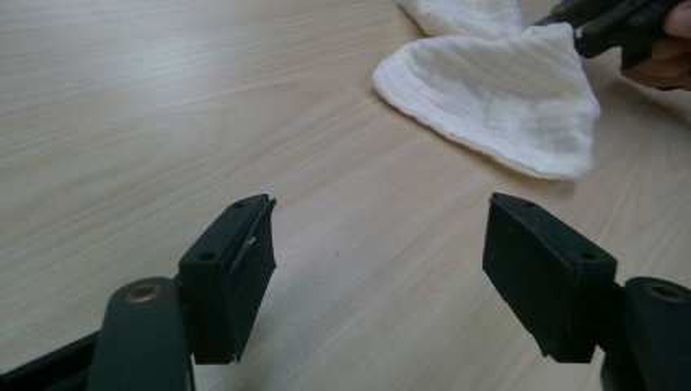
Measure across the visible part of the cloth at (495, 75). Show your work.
True span ≈ 11.6 cm
Edge pixels: (417, 39), (593, 121)
Apparent span = √((593 − 417)² + (121 − 39)²) = 194 px
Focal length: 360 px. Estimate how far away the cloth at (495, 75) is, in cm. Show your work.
Depth = focal length × true span ÷ apparent span = 360 × 11.6 ÷ 194 = 21.5 cm
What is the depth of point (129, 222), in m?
0.136
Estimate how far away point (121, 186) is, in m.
0.143
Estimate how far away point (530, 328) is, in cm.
8.1
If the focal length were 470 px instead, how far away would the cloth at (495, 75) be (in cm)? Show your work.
Depth = focal length × true span ÷ apparent span = 470 × 11.6 ÷ 194 = 28.1 cm
